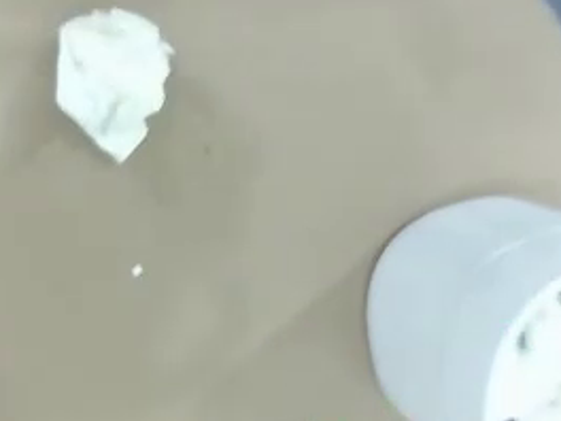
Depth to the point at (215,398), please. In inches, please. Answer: 16.2 inches
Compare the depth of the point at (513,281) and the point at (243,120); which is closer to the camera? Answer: the point at (513,281)
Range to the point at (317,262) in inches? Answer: 16.3 inches
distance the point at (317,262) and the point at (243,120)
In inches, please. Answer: 3.4 inches
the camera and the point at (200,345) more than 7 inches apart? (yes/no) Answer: yes
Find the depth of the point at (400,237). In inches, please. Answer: 16.3 inches
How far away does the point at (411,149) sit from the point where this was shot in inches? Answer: 16.4 inches
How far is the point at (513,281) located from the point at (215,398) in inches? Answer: 7.1 inches
